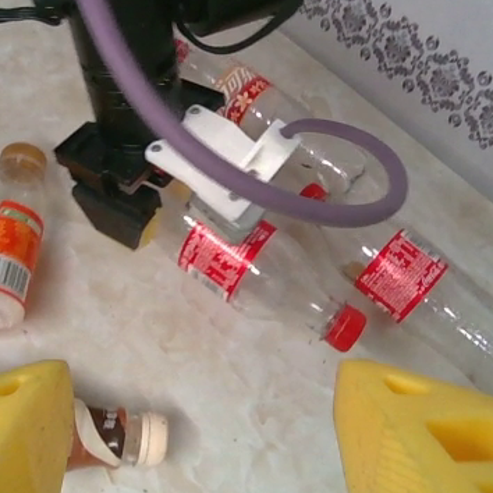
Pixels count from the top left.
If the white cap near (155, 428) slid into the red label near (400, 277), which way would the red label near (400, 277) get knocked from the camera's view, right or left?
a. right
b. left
a
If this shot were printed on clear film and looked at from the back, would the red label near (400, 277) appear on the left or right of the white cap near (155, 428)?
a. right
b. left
b
